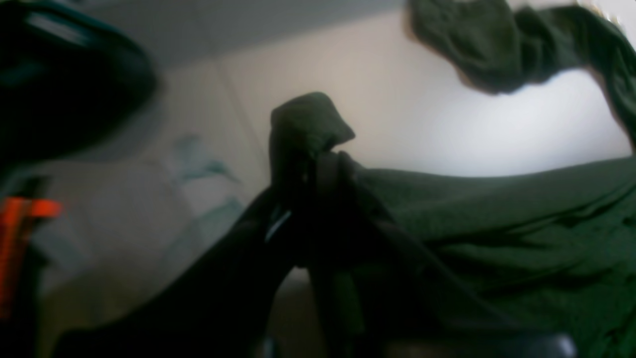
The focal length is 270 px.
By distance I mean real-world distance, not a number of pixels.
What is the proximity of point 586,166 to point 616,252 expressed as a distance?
7.4cm

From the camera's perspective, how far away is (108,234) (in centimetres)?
17.8

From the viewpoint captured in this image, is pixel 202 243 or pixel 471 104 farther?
pixel 471 104

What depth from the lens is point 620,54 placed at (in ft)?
0.92

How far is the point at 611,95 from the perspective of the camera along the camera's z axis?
27.7 cm

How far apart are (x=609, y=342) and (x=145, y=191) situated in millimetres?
334

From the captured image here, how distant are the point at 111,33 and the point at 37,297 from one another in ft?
0.57

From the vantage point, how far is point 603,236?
0.672 feet

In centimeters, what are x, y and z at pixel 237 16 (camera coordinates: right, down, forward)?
(-8.3, -15.9, 25.8)

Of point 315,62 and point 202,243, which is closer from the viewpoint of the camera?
point 202,243

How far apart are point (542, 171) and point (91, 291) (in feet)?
1.15

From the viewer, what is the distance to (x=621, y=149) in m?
0.26

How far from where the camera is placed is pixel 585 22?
29.0 cm

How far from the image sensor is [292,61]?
0.805 feet

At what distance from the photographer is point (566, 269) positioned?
190 mm

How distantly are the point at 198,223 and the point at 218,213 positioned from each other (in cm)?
1.5

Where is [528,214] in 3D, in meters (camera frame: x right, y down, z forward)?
(0.155, 0.025, 0.202)

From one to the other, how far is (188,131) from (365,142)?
0.14 metres

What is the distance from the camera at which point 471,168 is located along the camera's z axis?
0.744 ft

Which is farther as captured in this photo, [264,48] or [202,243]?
[264,48]

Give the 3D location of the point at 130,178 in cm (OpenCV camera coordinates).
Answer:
(-13.8, -0.2, 19.2)
